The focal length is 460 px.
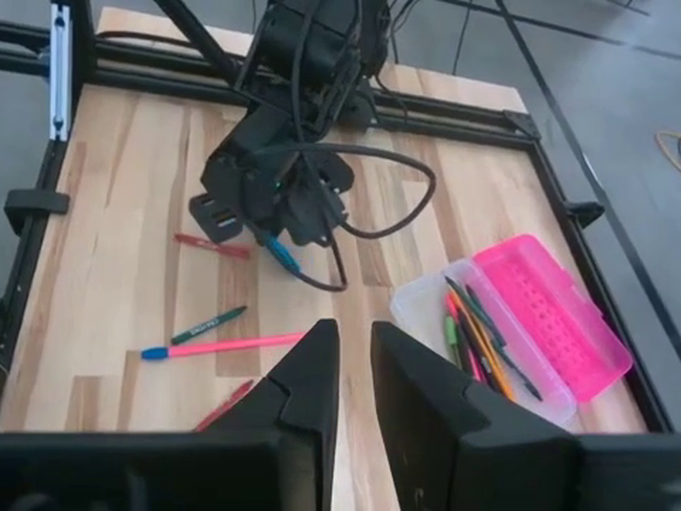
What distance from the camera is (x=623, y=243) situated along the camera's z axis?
2.315 meters

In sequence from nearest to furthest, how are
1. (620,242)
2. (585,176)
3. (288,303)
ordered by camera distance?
1. (288,303)
2. (620,242)
3. (585,176)

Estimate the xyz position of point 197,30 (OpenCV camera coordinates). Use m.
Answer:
(-0.180, -0.283, 0.569)

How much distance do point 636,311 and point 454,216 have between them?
1806 mm

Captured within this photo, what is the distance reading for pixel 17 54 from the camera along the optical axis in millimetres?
578

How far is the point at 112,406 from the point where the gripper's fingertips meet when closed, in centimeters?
38.9

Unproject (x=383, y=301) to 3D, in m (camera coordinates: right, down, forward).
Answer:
(0.052, 0.056, 0.571)

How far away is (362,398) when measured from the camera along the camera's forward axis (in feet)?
1.628

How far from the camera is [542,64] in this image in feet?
10.068

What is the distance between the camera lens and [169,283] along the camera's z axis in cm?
49.2

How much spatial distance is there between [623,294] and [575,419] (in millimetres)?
1817

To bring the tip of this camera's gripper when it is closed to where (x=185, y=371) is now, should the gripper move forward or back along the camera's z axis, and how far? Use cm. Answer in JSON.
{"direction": "forward", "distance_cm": 34.0}

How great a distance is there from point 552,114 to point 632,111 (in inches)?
28.51

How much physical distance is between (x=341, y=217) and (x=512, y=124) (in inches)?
20.75

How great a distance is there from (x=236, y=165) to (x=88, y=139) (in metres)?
0.313

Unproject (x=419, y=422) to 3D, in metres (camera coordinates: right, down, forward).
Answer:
(0.013, 0.027, 0.075)

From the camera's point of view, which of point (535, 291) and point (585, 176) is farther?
point (585, 176)

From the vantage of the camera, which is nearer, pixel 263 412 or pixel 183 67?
pixel 263 412

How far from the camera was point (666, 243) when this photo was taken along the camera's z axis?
7.955ft

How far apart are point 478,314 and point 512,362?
0.227 ft

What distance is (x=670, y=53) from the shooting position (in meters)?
3.785

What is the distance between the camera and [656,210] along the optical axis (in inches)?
100.69

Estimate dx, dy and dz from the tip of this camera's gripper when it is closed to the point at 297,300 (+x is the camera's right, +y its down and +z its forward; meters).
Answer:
(-0.054, 0.032, 0.423)

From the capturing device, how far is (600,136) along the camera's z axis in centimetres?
279.8

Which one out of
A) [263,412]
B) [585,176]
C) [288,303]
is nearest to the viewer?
[263,412]

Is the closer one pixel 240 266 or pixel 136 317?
pixel 136 317

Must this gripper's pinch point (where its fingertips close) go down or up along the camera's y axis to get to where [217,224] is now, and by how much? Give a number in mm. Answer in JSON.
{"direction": "up", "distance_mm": 50}
